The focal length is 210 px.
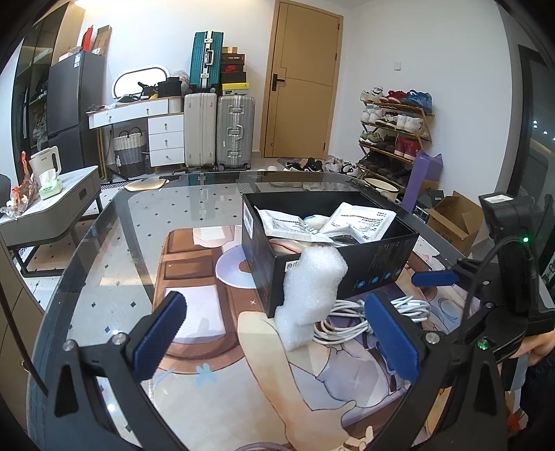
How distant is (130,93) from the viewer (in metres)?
1.455

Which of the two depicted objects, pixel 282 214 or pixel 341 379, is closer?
pixel 341 379

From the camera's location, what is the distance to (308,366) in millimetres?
147

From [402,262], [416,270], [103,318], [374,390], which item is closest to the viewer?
[374,390]

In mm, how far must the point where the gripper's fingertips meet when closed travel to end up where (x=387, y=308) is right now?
69

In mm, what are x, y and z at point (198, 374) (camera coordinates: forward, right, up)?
(130, -60, -111)

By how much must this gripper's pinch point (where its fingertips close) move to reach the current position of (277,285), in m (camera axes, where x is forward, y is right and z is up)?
(0.033, 0.001, -0.008)

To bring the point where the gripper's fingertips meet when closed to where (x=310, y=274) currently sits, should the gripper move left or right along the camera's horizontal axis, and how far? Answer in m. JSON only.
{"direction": "right", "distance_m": 0.020}

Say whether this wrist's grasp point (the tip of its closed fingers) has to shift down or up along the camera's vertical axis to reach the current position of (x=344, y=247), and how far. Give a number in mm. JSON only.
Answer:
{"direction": "up", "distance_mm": 21}

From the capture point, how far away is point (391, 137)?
1541 millimetres

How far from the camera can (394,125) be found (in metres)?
1.336

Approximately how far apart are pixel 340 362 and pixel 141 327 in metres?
0.154

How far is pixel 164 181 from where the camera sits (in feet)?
1.613

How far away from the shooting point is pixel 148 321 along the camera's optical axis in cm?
7.3

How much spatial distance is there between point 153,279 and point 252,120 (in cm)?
190.4

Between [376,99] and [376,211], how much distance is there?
5.897 ft

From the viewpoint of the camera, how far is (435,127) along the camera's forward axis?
1.195 m

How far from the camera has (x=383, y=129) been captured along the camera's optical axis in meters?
1.589

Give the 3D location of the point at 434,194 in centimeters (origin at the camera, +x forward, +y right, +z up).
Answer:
(118.4, 111.9, 25.9)

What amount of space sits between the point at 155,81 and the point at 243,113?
1.065 meters

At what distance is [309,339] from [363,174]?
1940 millimetres

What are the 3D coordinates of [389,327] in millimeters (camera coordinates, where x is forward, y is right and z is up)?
(78, 50, -43)

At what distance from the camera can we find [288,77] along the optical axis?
6.629 ft

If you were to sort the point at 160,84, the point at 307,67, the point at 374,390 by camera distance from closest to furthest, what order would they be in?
the point at 374,390
the point at 160,84
the point at 307,67

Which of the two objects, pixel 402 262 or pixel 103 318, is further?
pixel 402 262

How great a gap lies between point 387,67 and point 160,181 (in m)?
2.254

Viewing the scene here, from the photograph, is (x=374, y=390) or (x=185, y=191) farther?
(x=185, y=191)
